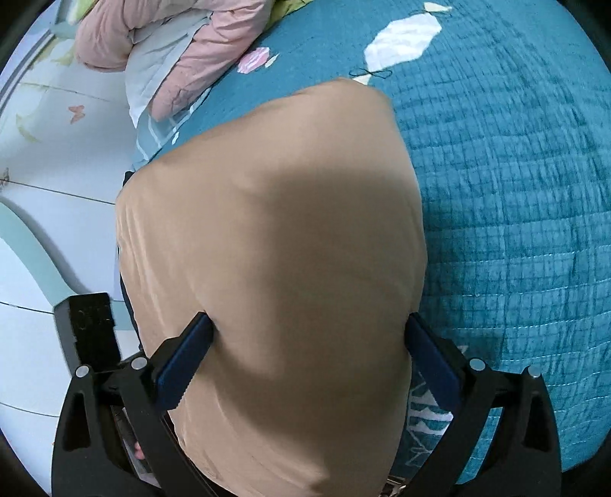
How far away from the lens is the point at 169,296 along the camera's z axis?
4.57 inches

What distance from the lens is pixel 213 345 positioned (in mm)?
101

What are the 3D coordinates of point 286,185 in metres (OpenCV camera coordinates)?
(-0.008, -0.028, 0.101)

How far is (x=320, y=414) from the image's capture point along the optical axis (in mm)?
85

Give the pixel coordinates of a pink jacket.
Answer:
(199, 50)

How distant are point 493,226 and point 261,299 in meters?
0.123

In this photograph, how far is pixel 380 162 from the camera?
0.102 meters

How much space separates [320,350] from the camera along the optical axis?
91mm

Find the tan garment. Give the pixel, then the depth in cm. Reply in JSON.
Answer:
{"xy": [275, 237], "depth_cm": 10.0}

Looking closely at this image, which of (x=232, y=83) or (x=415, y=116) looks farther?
(x=232, y=83)

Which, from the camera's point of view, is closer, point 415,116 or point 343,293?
point 343,293

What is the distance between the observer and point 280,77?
240 millimetres

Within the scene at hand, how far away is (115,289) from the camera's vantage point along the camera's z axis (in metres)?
0.575

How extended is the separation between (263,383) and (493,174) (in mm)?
160

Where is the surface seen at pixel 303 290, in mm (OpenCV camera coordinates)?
(-1, 17, 95)

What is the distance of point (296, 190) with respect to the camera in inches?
3.94

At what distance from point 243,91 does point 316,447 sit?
0.413 metres

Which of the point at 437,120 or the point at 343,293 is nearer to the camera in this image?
the point at 343,293

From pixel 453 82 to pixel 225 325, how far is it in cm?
20.9
